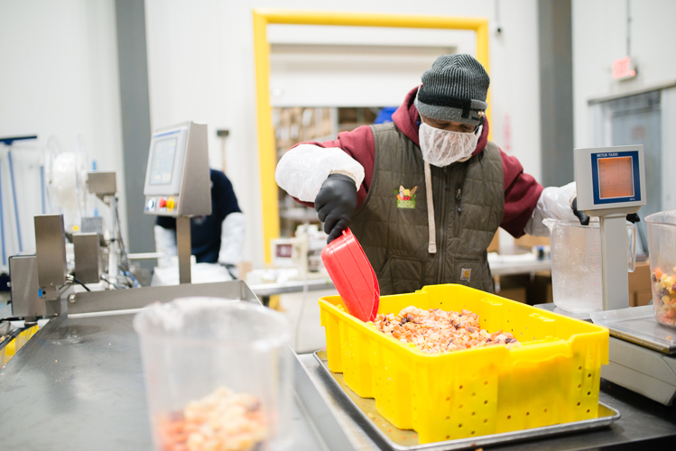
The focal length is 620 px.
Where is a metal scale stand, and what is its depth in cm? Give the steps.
Pixel: (180, 181)
Endpoints: (180, 124), (181, 282)
Size in the image = sqrt((181 - 180)^2 + (282 - 124)^2) = 158 px
Actual size: about 48.5 cm
Depth = focal length * actual size / size in the image = 620 * 48.5 / 158 = 190.3 cm
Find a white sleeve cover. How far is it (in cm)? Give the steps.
Pixel: (314, 170)
Endpoints: (274, 176), (358, 162)
Size in the image = sqrt((358 - 274)^2 + (176 - 162)^2) = 85 px
Actual size: about 21.9 cm
Depth = focal length * actual size / size in the image = 620 * 21.9 / 85 = 159.7 cm
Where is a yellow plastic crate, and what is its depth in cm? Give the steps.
Pixel: (471, 372)
Endpoints: (328, 355), (598, 374)
Size in the image = sqrt((598 - 328)^2 + (374 - 355)^2) = 271 px
Actual size: about 48.1 cm
Depth = focal length * actual size / size in the image = 620 * 48.1 / 271 = 110.0 cm
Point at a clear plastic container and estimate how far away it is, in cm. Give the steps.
Pixel: (579, 264)
Endpoints: (578, 312), (581, 225)
Size in the image = sqrt((581 - 578)^2 + (312 - 225)^2) = 87 px
Actual size: about 20.8 cm
Depth = focal length * actual size / size in the image = 620 * 20.8 / 87 = 148.2 cm
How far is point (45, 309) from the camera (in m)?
1.735
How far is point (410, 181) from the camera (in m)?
1.851
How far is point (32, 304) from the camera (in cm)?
173.2
